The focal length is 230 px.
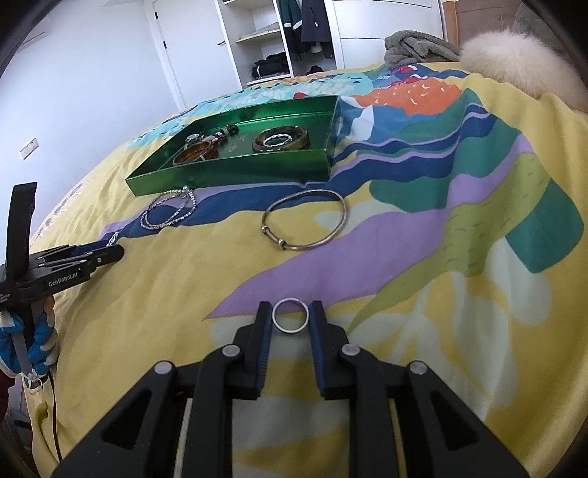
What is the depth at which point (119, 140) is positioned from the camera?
148.7 centimetres

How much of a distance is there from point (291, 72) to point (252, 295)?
167.7cm

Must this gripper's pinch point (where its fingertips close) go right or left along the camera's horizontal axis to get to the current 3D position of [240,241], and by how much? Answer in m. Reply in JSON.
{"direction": "left", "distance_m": 0.041}

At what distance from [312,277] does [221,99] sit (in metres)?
0.904

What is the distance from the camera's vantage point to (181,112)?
870 mm

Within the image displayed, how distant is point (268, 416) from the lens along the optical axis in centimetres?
8.3

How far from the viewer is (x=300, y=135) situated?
27.0 centimetres

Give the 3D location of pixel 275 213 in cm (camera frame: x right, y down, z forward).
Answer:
(-1.3, -2.9, 18.8)

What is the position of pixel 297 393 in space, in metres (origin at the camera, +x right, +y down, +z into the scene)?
(0.003, 0.068, 0.089)

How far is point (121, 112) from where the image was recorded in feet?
4.580

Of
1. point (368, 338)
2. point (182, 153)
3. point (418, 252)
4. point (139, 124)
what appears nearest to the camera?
point (368, 338)

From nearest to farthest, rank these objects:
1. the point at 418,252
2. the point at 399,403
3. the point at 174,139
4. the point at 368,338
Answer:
1. the point at 399,403
2. the point at 368,338
3. the point at 418,252
4. the point at 174,139

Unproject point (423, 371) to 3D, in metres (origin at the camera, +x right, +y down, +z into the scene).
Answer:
(0.047, 0.044, 0.061)

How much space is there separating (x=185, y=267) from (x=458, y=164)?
9.32 inches

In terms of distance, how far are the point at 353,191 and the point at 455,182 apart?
8.5 cm

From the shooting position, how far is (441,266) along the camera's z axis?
10.3 centimetres

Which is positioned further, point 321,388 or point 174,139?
point 174,139

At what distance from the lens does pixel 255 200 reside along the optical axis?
205mm

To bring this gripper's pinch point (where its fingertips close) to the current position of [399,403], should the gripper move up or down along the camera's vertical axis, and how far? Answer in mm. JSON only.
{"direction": "down", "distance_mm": 20}

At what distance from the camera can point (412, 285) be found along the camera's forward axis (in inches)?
4.34

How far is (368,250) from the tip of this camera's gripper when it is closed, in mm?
59

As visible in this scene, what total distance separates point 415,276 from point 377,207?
0.202 feet

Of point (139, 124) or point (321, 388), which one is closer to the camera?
point (321, 388)

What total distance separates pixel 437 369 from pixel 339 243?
0.098m

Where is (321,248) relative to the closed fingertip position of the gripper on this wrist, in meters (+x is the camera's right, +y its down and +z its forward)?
(0.019, -0.036, 0.021)

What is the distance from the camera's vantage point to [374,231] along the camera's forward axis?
5.64 inches
